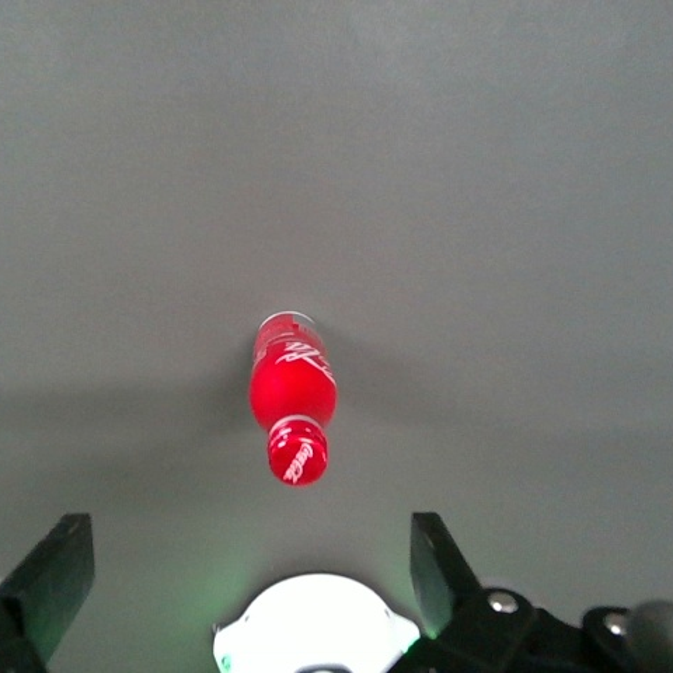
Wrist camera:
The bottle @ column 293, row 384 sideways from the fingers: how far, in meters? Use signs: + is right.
+0.016
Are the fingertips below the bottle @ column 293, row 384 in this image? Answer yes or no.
Yes.
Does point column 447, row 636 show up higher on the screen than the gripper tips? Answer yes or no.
No.
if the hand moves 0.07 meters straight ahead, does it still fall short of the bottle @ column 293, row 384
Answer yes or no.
Yes.
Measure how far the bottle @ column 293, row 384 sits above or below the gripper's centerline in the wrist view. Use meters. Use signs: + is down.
-0.010
